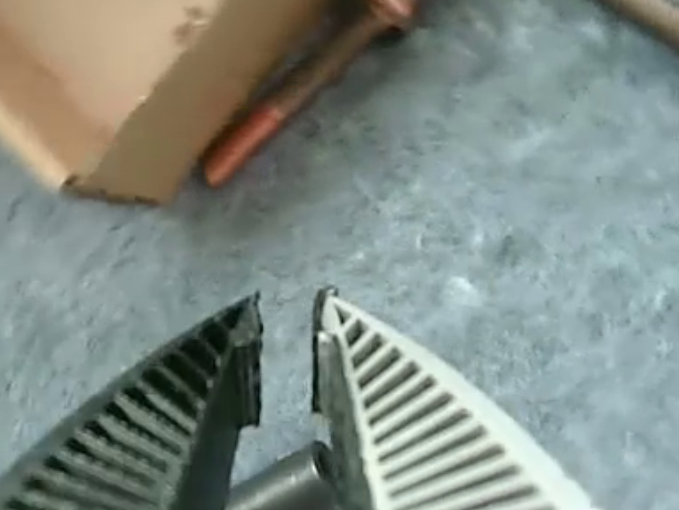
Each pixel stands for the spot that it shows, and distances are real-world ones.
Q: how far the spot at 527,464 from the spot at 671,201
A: 4.9 in
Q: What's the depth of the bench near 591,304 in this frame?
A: 7.9 in
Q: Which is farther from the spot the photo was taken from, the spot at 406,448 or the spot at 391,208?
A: the spot at 391,208
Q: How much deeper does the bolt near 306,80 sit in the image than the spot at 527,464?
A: 4.8 in
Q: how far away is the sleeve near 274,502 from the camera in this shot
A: 8.1 in
